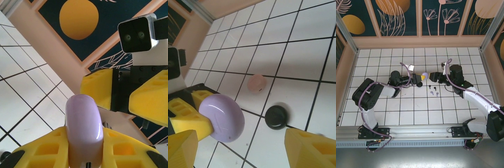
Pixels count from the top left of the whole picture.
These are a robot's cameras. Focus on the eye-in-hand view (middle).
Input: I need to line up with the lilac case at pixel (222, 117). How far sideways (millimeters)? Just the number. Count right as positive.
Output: -15
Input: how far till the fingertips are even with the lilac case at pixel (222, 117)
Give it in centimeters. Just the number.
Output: 2.6
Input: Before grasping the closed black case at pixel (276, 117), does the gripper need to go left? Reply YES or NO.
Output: NO
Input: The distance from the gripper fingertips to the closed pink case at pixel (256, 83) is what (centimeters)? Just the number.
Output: 25.3
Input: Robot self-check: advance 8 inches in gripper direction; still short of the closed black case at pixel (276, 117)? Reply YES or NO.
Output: NO
